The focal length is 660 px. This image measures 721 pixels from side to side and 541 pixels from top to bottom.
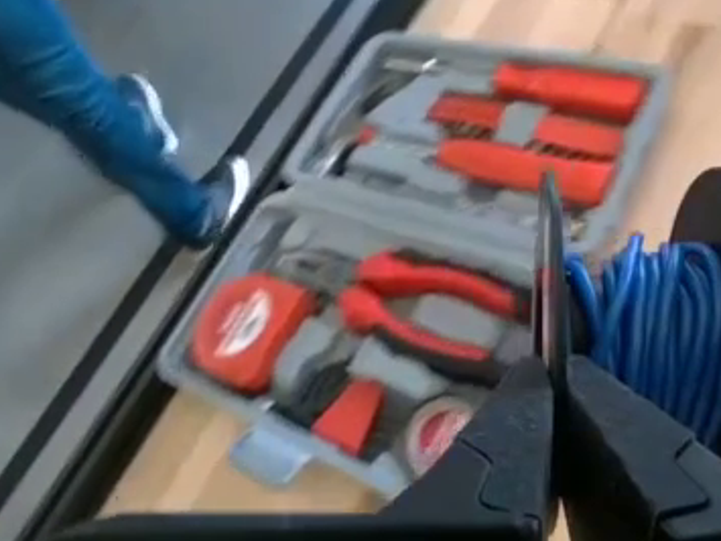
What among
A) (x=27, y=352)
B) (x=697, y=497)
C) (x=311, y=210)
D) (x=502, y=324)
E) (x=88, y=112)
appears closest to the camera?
(x=697, y=497)

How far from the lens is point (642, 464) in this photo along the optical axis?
0.208 ft

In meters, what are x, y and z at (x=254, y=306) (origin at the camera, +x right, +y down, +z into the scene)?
(-0.055, 0.019, 0.371)

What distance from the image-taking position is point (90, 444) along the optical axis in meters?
0.386

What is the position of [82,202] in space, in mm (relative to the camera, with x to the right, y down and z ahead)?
(-787, -195, 2069)

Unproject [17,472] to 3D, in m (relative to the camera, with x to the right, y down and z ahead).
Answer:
(-0.761, 0.458, 1.626)

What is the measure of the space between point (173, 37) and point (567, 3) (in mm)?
2162

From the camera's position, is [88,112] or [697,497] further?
[88,112]

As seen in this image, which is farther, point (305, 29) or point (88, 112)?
point (305, 29)

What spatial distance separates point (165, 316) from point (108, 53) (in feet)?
7.652

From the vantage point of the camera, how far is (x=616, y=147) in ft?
1.065

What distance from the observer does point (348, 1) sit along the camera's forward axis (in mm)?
2059

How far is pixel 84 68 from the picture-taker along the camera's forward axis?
1.357 meters

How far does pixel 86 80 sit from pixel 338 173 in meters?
1.113

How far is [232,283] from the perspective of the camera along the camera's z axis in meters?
0.387

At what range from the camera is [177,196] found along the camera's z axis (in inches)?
62.27

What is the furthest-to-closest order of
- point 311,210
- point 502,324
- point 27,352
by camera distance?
point 27,352 > point 311,210 > point 502,324

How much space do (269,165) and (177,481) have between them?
0.631 feet

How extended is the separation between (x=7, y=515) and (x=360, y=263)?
153.5 cm

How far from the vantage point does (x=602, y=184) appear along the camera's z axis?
0.314 metres

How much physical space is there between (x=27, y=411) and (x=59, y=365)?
12.5 centimetres

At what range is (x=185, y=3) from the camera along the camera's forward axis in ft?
8.043

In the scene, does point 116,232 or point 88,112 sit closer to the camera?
point 88,112
